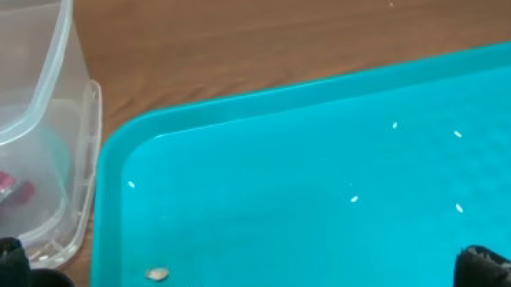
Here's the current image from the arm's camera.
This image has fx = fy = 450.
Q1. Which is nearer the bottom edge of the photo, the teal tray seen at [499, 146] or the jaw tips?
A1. The jaw tips are closer to the bottom edge than the teal tray seen at [499, 146].

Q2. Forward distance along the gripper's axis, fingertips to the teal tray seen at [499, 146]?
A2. Close to 19.8 cm.

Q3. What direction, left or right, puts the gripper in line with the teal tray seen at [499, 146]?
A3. Right.

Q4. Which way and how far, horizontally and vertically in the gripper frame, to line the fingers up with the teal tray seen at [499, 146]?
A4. Move 18.1 cm right and 9.1 cm down.

